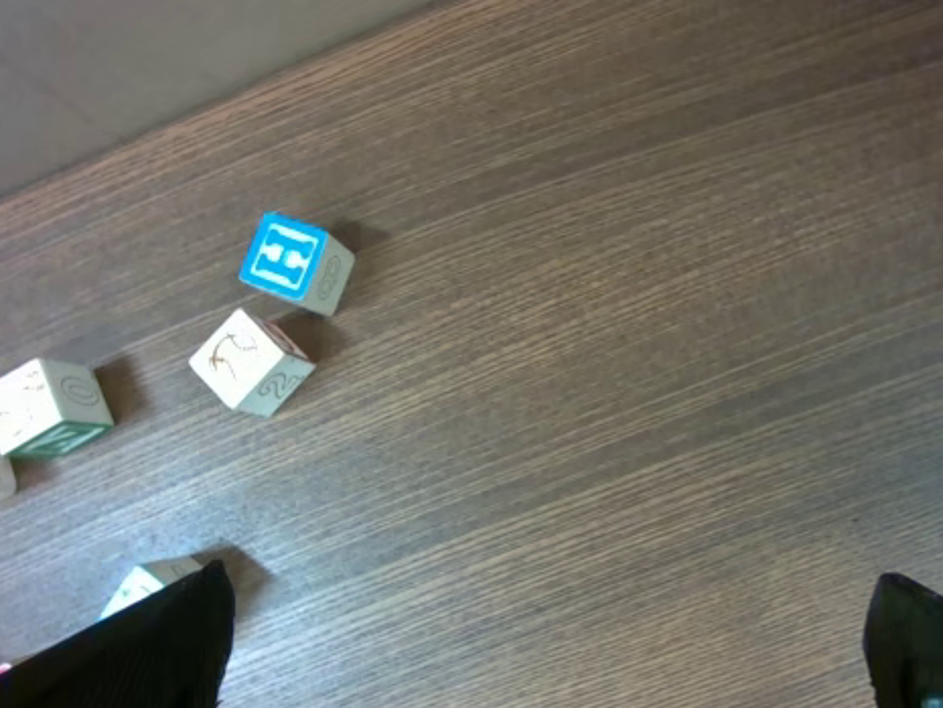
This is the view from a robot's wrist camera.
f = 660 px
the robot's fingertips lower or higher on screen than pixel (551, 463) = lower
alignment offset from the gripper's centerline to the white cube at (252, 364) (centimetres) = left: 11.9; down: 3.7
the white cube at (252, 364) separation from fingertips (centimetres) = 20.5
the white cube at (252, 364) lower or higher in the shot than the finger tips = higher
